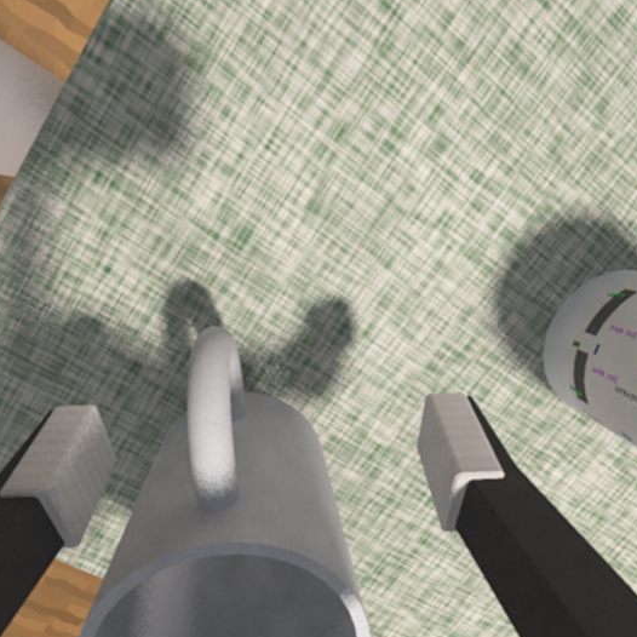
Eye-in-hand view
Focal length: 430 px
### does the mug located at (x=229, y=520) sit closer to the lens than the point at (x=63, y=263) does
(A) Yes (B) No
A

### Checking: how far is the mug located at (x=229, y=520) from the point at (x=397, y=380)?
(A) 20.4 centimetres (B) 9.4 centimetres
B

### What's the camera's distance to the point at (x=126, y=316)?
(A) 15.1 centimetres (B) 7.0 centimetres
A

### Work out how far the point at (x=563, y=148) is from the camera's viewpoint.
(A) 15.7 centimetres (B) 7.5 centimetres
A

